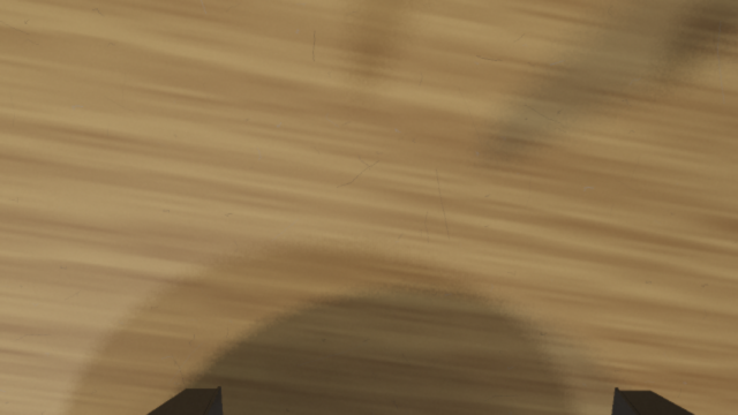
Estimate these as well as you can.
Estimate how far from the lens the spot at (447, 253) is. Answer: about 17 cm
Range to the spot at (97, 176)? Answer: about 16 cm
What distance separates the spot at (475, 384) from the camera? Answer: about 18 cm
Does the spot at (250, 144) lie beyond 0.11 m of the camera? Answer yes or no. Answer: yes
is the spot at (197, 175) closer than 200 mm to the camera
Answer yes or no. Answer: yes
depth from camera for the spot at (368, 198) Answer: about 17 cm
